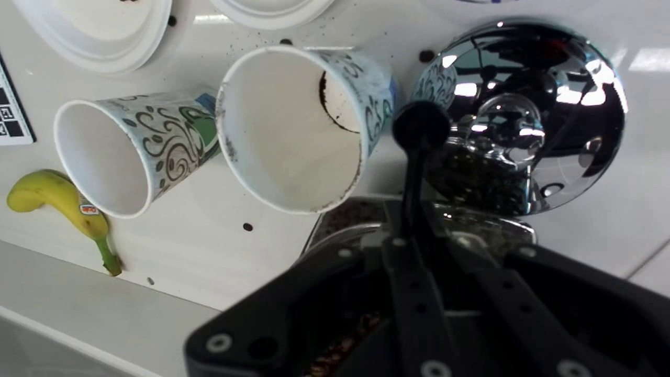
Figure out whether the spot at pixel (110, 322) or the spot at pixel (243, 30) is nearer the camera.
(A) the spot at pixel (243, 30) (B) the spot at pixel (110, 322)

(A) the spot at pixel (243, 30)

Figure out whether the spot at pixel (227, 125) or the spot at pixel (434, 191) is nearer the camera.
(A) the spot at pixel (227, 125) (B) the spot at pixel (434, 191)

(A) the spot at pixel (227, 125)

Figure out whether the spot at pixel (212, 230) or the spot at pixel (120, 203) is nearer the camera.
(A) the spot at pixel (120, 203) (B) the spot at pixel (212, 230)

(A) the spot at pixel (120, 203)

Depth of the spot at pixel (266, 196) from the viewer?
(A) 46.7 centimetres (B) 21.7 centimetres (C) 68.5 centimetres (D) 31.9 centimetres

(B) 21.7 centimetres

